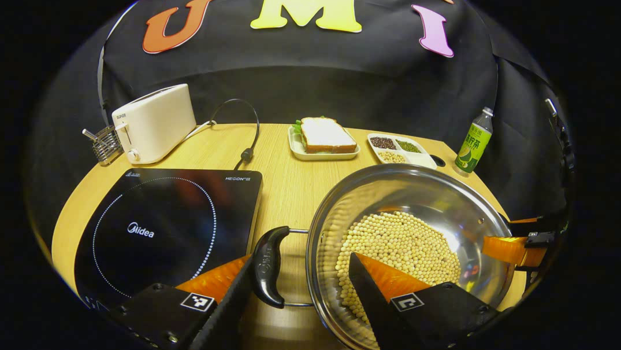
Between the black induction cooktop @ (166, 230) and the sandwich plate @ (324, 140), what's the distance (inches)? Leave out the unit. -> 12.1
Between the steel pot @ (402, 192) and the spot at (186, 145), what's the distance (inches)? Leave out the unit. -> 18.2
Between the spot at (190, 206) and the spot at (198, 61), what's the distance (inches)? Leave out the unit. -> 21.1
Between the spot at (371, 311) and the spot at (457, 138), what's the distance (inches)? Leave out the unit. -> 32.4
